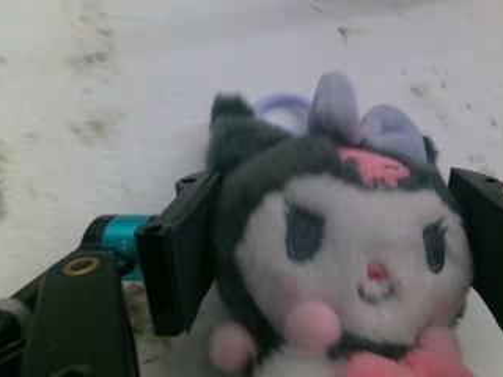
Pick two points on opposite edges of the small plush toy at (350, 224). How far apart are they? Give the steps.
Physical size ≈ 6.1 cm
Endpoints: (212, 224), (461, 224)
Apparent size = 461 − 212 = 249 px
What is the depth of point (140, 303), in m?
0.091
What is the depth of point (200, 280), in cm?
8.2
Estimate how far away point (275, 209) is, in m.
0.077
